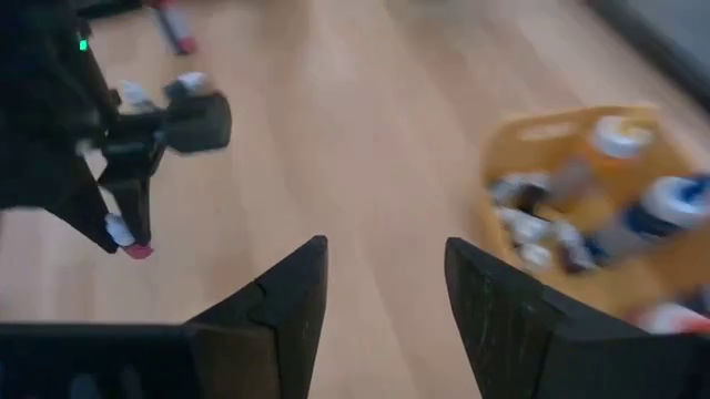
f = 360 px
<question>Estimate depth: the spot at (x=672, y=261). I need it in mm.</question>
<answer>I'd say 275 mm.</answer>
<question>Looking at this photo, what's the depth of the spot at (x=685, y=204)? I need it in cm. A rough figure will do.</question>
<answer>Close to 22 cm.</answer>
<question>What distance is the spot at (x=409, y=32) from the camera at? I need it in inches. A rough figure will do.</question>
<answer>Somewhere near 18 in.</answer>
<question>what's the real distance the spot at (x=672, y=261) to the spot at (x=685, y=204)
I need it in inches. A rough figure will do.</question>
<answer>It's about 3 in.</answer>
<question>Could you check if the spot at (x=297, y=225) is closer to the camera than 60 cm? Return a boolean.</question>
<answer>True</answer>
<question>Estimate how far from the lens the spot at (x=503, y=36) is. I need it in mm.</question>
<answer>445 mm from the camera.</answer>
